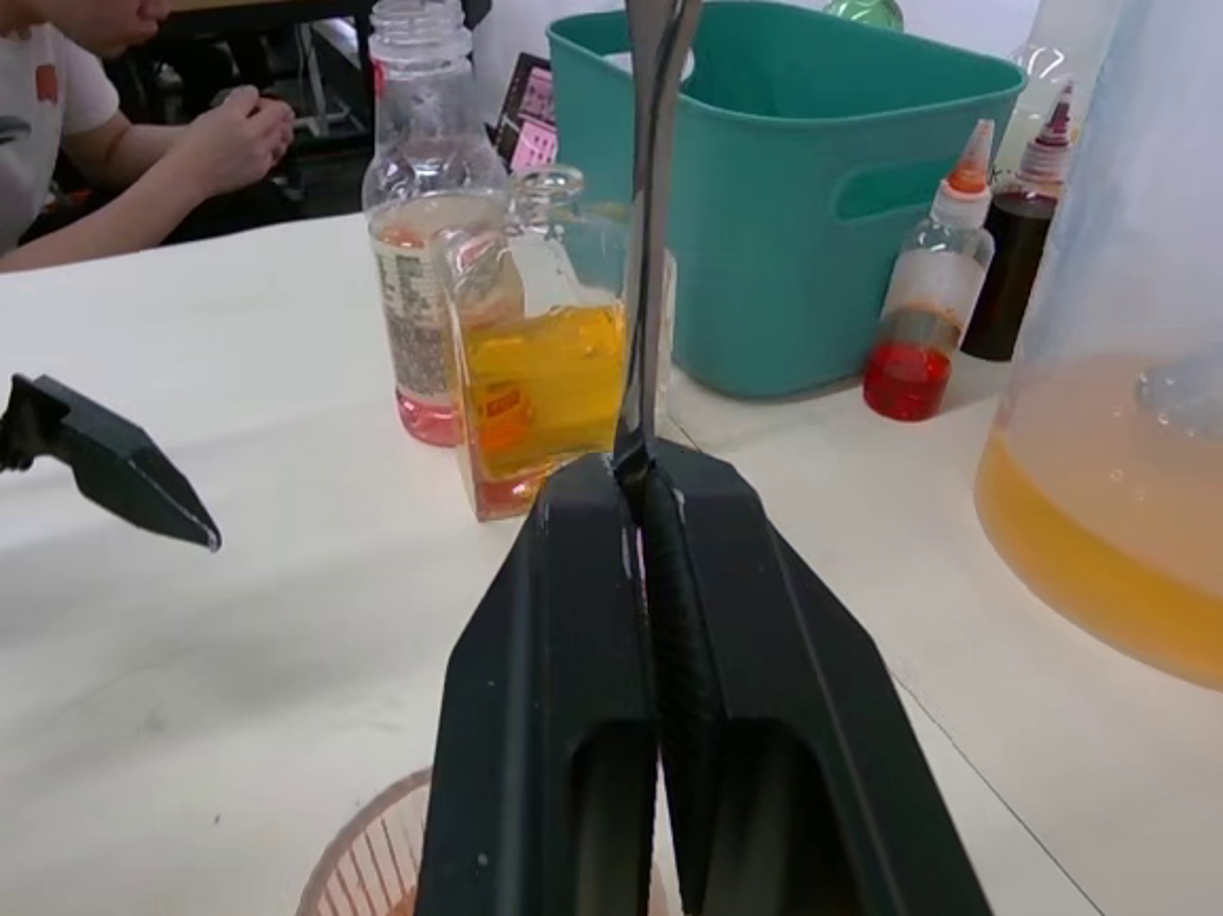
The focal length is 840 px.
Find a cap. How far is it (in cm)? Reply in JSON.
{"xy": [961, 202], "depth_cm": 38.3}
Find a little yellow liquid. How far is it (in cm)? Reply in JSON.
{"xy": [1118, 540], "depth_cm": 30.2}
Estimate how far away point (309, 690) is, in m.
0.30
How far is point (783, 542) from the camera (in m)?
0.07
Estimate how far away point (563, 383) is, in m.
0.35
